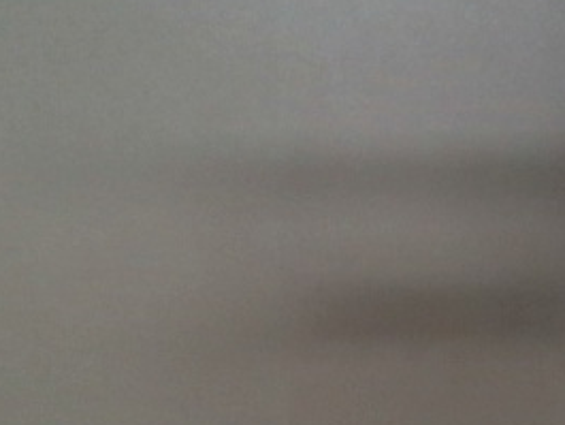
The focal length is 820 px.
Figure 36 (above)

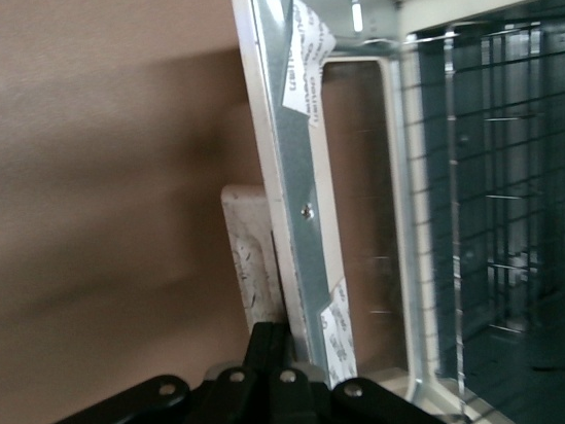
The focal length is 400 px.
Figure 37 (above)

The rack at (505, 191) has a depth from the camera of 320 mm.
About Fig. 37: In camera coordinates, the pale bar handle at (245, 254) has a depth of 161 mm.
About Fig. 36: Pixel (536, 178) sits 504 mm from the camera.
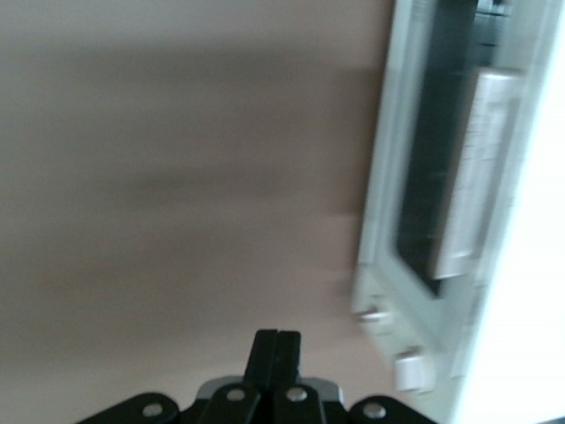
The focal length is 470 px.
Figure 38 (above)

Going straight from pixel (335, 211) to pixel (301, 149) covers 80 mm.
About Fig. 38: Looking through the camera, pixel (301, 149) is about 441 mm away.
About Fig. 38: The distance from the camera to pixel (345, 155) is 457 mm.
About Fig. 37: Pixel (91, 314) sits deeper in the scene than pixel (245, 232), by 79 mm.
